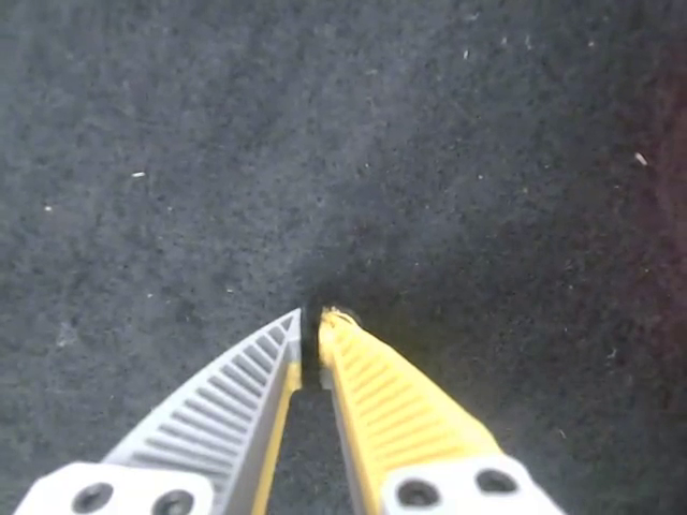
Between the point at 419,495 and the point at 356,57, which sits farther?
the point at 356,57

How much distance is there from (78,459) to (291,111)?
11.8 centimetres

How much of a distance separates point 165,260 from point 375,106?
65 mm

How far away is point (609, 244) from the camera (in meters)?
0.125

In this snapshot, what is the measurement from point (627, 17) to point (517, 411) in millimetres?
104

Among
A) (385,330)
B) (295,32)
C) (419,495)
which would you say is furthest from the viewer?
(385,330)

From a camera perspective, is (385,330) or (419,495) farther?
(385,330)

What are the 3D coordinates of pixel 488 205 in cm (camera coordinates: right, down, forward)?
(3.9, -1.1, 12.2)

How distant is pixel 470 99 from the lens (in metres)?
0.114

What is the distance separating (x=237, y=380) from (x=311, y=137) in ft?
0.189

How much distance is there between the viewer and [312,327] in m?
0.131

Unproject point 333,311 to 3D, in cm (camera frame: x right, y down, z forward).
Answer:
(0.0, 1.6, 12.8)

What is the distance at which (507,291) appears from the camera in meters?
0.129

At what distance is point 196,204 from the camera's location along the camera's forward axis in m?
0.121

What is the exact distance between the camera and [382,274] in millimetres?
127

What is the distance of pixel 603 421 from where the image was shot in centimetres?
14.1

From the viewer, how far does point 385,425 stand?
9.1 centimetres

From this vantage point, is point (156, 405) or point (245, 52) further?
point (156, 405)

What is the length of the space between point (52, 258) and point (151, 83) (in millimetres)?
52

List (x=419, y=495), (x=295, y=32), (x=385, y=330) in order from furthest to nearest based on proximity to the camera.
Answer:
(x=385, y=330), (x=295, y=32), (x=419, y=495)

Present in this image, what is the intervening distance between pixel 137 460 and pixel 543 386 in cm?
10.8

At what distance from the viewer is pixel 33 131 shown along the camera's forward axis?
4.55 inches

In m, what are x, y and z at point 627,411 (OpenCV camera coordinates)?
(0.085, 0.046, 0.141)
